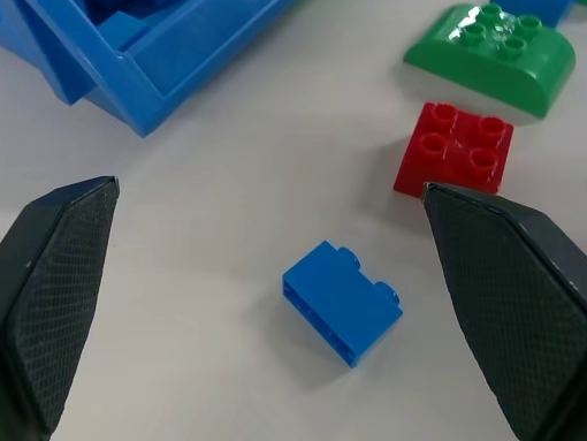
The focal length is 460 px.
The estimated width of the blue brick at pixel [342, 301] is 2.2 centimetres.
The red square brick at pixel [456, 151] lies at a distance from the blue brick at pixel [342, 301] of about 6.9 centimetres.
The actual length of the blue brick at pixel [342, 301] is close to 3.1 centimetres.
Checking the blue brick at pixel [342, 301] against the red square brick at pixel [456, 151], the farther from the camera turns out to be the red square brick.
